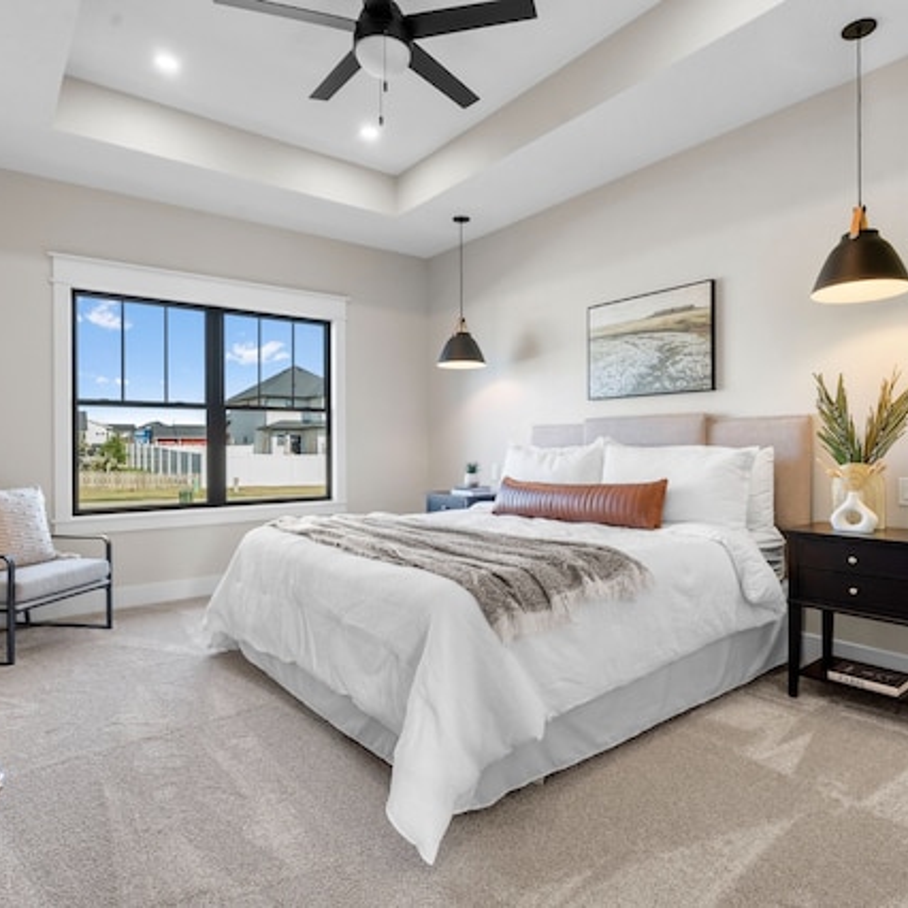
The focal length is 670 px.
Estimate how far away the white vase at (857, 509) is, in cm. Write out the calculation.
Edges: (828, 519), (879, 519)
Actual span ≈ 21.9 cm
Span in the image = 879 − 828 = 51 px
Depth = focal length × actual span ÷ span in the image = 670 × 21.9 ÷ 51 = 287.7 cm
